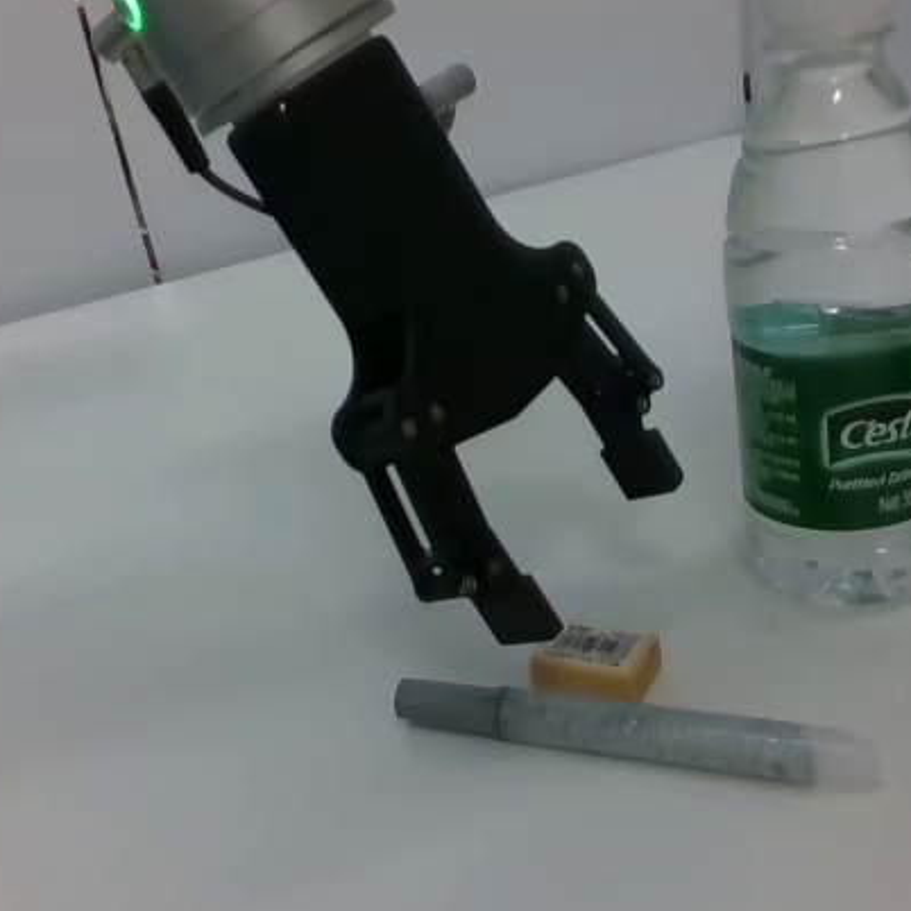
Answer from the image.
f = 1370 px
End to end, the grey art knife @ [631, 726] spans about 132 millimetres.
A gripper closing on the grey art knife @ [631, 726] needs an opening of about 16 millimetres.
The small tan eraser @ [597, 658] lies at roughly 389 millimetres from the camera.
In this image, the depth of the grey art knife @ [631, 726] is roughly 365 millimetres.
